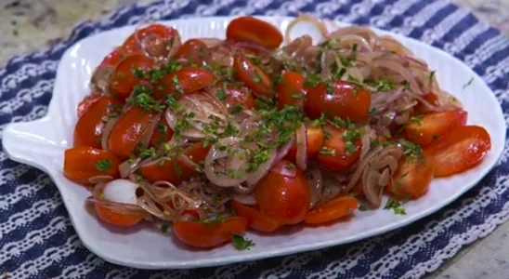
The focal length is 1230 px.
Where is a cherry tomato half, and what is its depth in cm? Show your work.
Pixel: (209, 232)
Opposite edges: (175, 234), (246, 227)
Apparent size = √((246 − 175)² + (234 − 227)²) = 71 px
Real size ≈ 4.1 cm
Depth = focal length × real size ÷ apparent size = 1230 × 4.1 ÷ 71 = 71.0 cm
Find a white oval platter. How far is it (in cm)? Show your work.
Pixel: (296, 240)
Opposite edges: (14, 158), (497, 158)
Apparent size = 497 − 14 = 483 px
Real size ≈ 29.6 cm
Depth = focal length × real size ÷ apparent size = 1230 × 29.6 ÷ 483 = 75.4 cm
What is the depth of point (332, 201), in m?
0.722
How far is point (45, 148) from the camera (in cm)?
76.6
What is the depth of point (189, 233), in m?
0.696
